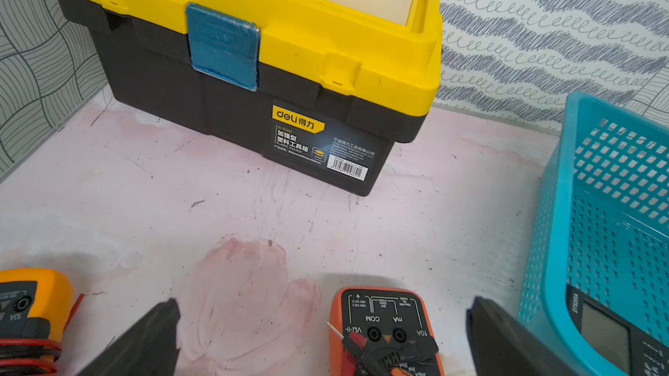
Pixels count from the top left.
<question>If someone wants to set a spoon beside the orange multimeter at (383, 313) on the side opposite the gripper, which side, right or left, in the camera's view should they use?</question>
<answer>right</answer>
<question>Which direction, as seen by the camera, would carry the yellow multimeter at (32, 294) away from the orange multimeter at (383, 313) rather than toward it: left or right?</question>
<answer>left</answer>
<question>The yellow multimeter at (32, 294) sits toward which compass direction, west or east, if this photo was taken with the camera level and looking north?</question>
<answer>west</answer>
